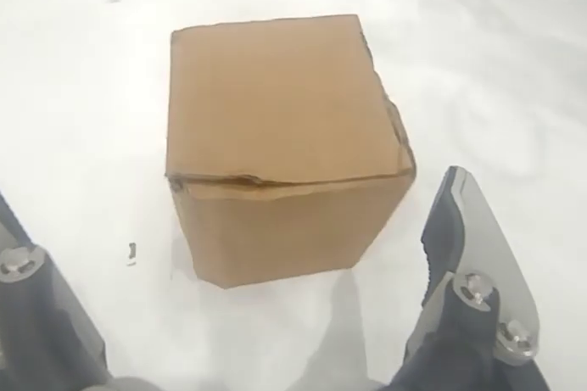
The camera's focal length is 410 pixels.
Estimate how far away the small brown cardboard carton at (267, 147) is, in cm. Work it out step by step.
Actual size ≈ 8.1 cm
Endpoints: (165, 165), (403, 125)
Apparent size = √((403 - 165)² + (165 - 125)²) = 241 px
Depth = focal length · actual size / apparent size = 410 · 8.1 / 241 = 13.8 cm
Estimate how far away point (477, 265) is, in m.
0.091
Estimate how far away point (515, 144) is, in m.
0.239
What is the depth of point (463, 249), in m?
0.093
